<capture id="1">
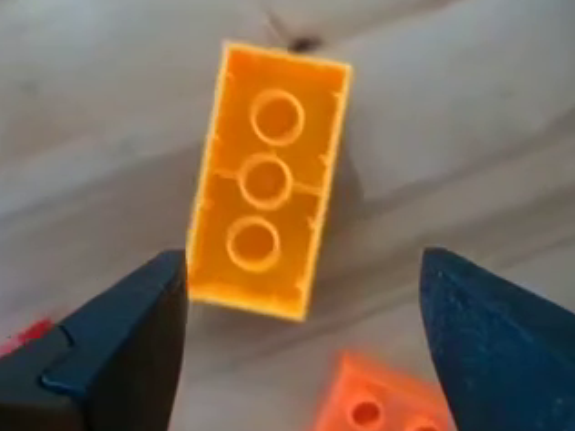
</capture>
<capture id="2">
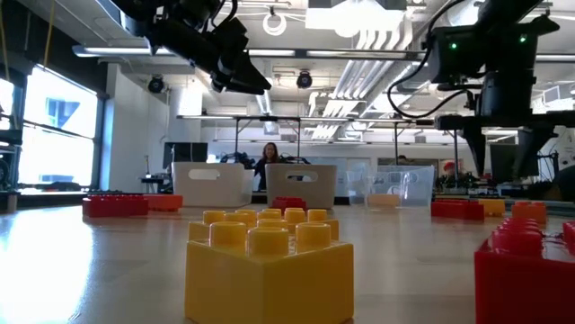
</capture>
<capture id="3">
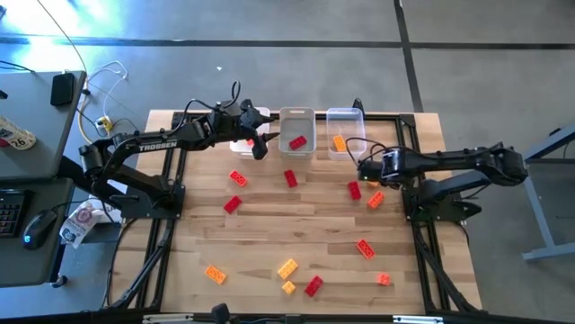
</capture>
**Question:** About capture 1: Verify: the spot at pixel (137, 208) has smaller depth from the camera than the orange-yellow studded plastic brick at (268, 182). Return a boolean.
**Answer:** False

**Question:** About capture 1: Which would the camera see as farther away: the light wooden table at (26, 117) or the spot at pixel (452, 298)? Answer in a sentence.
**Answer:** I'd go with the light wooden table at (26, 117).

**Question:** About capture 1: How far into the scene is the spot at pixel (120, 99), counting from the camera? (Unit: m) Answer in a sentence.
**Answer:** Its depth is about 0.172 m.

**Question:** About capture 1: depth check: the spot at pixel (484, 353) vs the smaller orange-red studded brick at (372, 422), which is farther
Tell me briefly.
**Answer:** Probably the smaller orange-red studded brick at (372, 422).

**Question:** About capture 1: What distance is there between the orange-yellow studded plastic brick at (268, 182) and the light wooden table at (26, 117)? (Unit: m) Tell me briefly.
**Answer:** Best guess: 0.081 m.

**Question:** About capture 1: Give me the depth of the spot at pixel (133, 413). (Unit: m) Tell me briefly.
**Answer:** Around 0.076 m.

